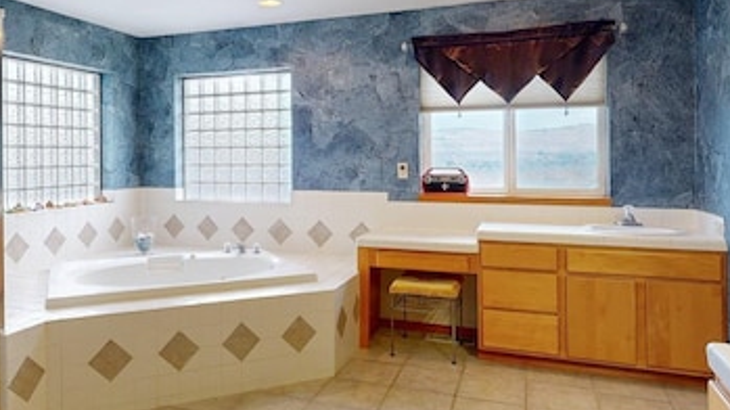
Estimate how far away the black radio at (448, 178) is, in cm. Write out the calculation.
Endpoints: (420, 180), (470, 180)
Actual size: about 36.2 cm
Size in pixels = 470 - 420 = 50 px
Focal length: about 560 px
Depth = focal length * actual size / size in pixels = 560 * 36.2 / 50 = 405.4 cm
